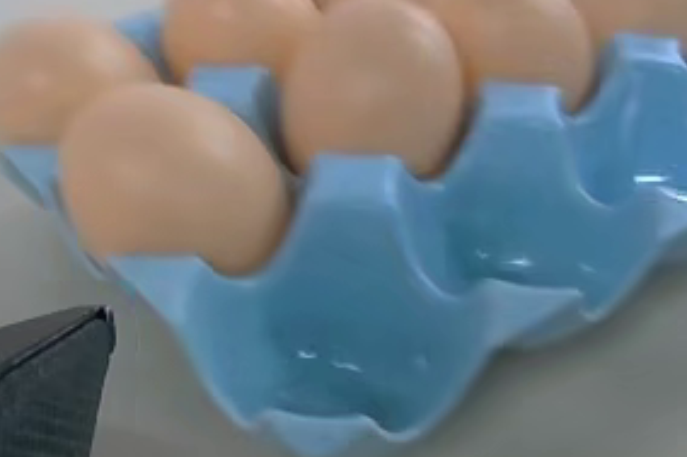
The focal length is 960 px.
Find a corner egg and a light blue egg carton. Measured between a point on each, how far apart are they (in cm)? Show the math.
Corner egg: at (165, 172), depth ~ 16.9 cm
Light blue egg carton: at (337, 351), depth ~ 17.7 cm
Difference in the image plane ~ 4.4 cm
Depth difference = 17.7 - 16.9 = 0.8 cm
Distance = sqrt(difference in the image plane**2 + depth difference**2) = sqrt(4.4**2 + 0.8**2) = 4.5 cm
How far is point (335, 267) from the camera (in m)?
0.177
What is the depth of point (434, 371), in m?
0.167
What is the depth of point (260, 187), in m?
0.177
